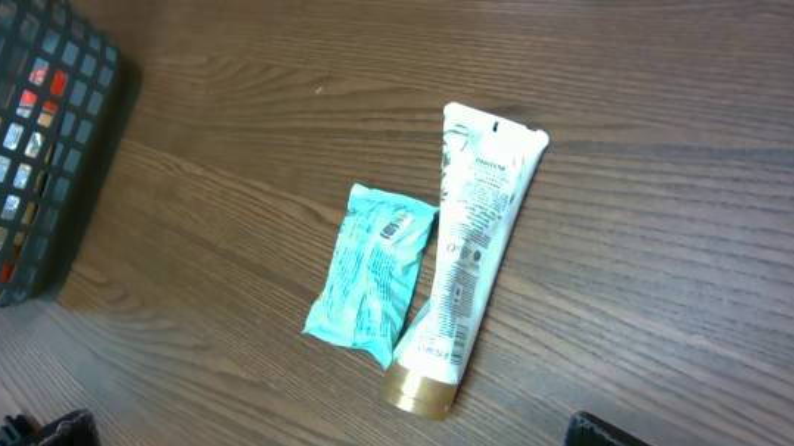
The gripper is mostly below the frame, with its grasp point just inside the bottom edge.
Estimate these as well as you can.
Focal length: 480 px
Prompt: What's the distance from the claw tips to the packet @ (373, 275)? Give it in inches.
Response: 10.2

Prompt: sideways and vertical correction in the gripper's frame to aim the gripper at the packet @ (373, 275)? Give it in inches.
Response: right by 1.2 and down by 3.3

